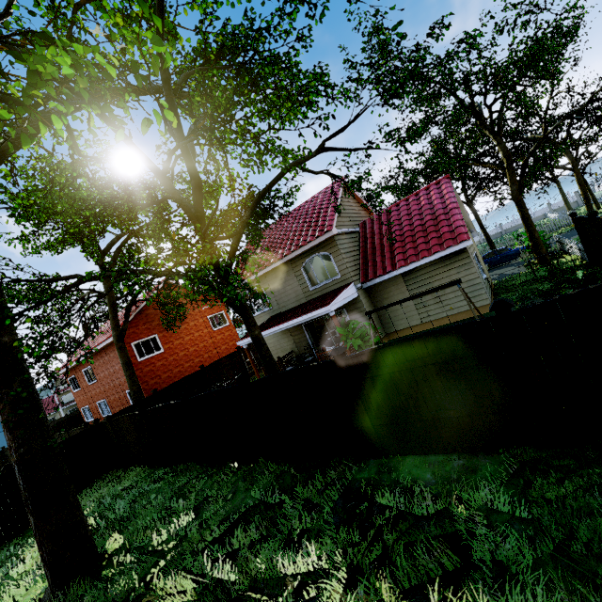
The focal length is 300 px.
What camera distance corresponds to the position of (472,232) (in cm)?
1798

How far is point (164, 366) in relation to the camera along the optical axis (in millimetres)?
22734

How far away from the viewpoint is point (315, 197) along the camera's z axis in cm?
1880

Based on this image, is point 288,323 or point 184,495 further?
point 288,323

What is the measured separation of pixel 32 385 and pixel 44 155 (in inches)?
379

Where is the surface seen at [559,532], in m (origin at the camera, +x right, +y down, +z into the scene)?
(3.09, 2.78, 3.61)

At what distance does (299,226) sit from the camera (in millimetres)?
17234

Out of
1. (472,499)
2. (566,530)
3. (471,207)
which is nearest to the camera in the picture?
(566,530)

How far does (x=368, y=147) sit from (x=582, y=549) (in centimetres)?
922

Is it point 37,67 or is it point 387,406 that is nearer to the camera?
point 37,67

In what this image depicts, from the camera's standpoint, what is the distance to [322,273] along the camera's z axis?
758 inches

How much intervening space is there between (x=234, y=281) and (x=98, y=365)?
2371cm

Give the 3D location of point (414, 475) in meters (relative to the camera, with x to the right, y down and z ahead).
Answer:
(2.06, 3.18, 5.48)

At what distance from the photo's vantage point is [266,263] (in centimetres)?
1706

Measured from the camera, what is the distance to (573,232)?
25.4m

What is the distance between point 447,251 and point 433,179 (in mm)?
9419

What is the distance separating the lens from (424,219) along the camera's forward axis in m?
14.8

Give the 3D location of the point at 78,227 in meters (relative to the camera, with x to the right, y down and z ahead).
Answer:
(-10.70, -3.55, 14.48)

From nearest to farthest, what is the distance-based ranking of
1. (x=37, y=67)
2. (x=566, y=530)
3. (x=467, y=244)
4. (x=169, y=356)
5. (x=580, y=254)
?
(x=566, y=530), (x=37, y=67), (x=467, y=244), (x=580, y=254), (x=169, y=356)

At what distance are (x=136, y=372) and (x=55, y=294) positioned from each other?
1553cm

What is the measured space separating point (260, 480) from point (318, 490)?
205 cm

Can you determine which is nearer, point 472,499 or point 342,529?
point 472,499

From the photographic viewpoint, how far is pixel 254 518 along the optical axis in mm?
6262
